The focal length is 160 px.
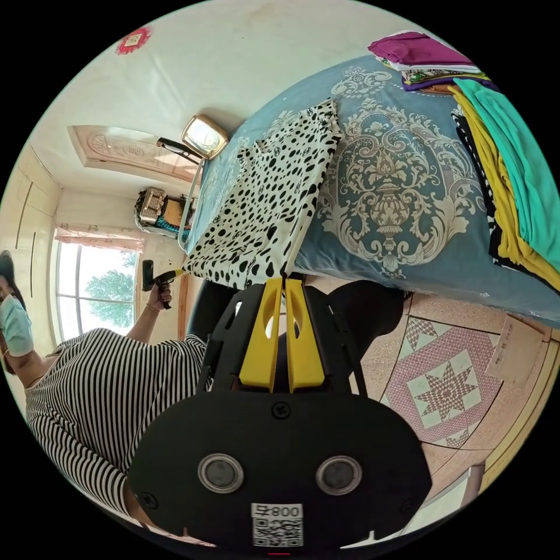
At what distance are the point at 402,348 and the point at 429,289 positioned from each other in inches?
26.06

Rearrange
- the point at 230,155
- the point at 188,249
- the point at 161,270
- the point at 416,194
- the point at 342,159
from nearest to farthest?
the point at 416,194
the point at 342,159
the point at 230,155
the point at 188,249
the point at 161,270

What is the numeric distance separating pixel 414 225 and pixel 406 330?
787mm

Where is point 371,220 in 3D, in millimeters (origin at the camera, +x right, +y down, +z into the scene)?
(210, -150, 334)

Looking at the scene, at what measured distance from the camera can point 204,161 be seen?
1483 millimetres

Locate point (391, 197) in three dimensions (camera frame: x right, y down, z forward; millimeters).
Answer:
(257, -203, 300)

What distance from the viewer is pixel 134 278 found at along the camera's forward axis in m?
3.19

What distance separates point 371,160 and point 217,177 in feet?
4.42

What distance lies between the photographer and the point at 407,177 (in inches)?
10.52

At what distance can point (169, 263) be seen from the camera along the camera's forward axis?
370.6cm

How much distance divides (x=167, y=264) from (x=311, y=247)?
4484 millimetres

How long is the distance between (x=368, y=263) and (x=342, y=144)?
405 mm

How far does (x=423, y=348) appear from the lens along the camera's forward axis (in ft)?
2.23

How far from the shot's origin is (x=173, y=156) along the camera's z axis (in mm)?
1621

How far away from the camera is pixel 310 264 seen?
20.75 inches

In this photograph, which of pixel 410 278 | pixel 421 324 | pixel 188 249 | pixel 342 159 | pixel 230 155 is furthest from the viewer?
pixel 188 249

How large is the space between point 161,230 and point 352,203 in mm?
3879

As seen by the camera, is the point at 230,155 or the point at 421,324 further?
the point at 230,155

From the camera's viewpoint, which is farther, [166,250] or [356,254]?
[166,250]

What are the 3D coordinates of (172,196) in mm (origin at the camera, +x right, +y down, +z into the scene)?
(-2370, -1916, 2788)

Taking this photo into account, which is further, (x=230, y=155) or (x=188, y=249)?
(x=188, y=249)

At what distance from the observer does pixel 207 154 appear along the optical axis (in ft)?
4.60

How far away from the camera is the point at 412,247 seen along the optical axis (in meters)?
0.27
